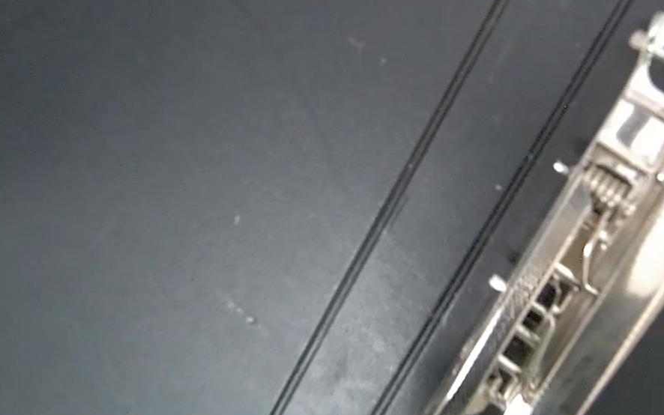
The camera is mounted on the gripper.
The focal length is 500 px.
Depth of the metal spine clip at (602,248) from the viewer? 9.5 centimetres
Depth ordering question: the spot at pixel (34,378) in front of the spot at pixel (242,122) relative to the camera? Answer yes or no. no
Can you tell how far the spot at pixel (182,252) is from the camera? 13.0 centimetres
Report the depth value at the spot at pixel (116,251). 13.7 centimetres
In terms of depth, which comes first from the camera: the spot at pixel (438,90) or the spot at pixel (61,317)? the spot at pixel (438,90)
